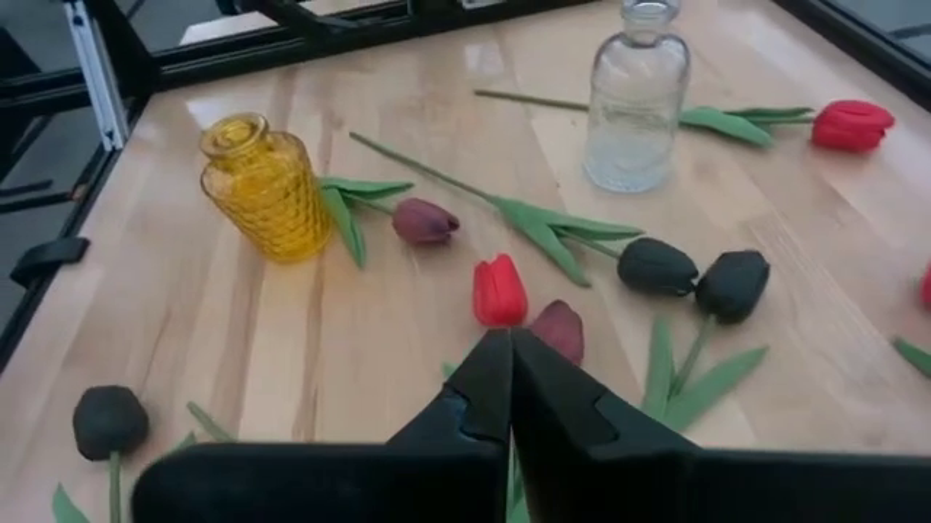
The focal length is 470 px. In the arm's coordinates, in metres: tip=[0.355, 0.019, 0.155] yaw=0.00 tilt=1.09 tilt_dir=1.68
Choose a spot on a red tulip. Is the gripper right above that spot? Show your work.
Red tulip: at (851, 122)
Where the gripper would land: (550, 514)
Offset right in the image ≈ 0.245 m
Offset up in the image ≈ 0.243 m
Image right, in the arm's axes = (cos(yaw), sin(yaw)) = (cos(0.00), sin(0.00)) = (1.000, 0.000)
Image up, in the arm's axes = (-sin(yaw), cos(yaw)) = (0.000, 1.000)
Move = offset right · image right + offset up · image up = 0.245 · (1.000, 0.000) + 0.243 · (0.000, 1.000) = (0.245, 0.243) m
Goal = tip + move = (0.355, 0.019) + (0.245, 0.243) = (0.600, 0.262) m
Length of the move = √(0.245² + 0.243²) = 0.345 m
Lined up (within 0.02 m)? 0.345 ≥ 0.02, so no
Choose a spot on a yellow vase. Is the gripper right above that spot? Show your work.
Yellow vase: at (259, 186)
Where the gripper would land: (550, 514)
Offset right in the image ≈ -0.163 m
Offset up in the image ≈ 0.178 m
Image right, in the arm's axes = (cos(yaw), sin(yaw)) = (cos(0.00), sin(0.00)) = (1.000, 0.000)
Image up, in the arm's axes = (-sin(yaw), cos(yaw)) = (0.000, 1.000)
Move = offset right · image right + offset up · image up = -0.163 · (1.000, 0.000) + 0.178 · (0.000, 1.000) = (-0.163, 0.178) m
Goal = tip + move = (0.355, 0.019) + (-0.163, 0.178) = (0.192, 0.197) m
Length of the move = √((-0.163)² + 0.178²) = 0.241 m
Lined up (within 0.02 m)? 0.241 ≥ 0.02, so no
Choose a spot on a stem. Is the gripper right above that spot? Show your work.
Stem: at (357, 137)
Where the gripper would land: (550, 514)
Offset right in the image ≈ -0.145 m
Offset up in the image ≈ 0.322 m
Image right, in the arm's axes = (cos(yaw), sin(yaw)) = (cos(0.00), sin(0.00)) = (1.000, 0.000)
Image up, in the arm's axes = (-sin(yaw), cos(yaw)) = (0.000, 1.000)
Move = offset right · image right + offset up · image up = -0.145 · (1.000, 0.000) + 0.322 · (0.000, 1.000) = (-0.145, 0.322) m
Goal = tip + move = (0.355, 0.019) + (-0.145, 0.322) = (0.210, 0.341) m
Length of the move = √((-0.145)² + 0.322²) = 0.353 m
Lined up (within 0.02 m)? 0.353 ≥ 0.02, so no
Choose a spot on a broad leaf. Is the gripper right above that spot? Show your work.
Broad leaf: at (716, 384)
Where the gripper would land: (550, 514)
Offset right in the image ≈ 0.095 m
Offset up in the image ≈ 0.059 m
Image right, in the arm's axes = (cos(yaw), sin(yaw)) = (cos(0.00), sin(0.00)) = (1.000, 0.000)
Image up, in the arm's axes = (-sin(yaw), cos(yaw)) = (0.000, 1.000)
Move = offset right · image right + offset up · image up = 0.095 · (1.000, 0.000) + 0.059 · (0.000, 1.000) = (0.095, 0.059) m
Goal = tip + move = (0.355, 0.019) + (0.095, 0.059) = (0.450, 0.078) m
Length of the move = √(0.095² + 0.059²) = 0.112 m
Lined up (within 0.02 m)? 0.112 ≥ 0.02, so no
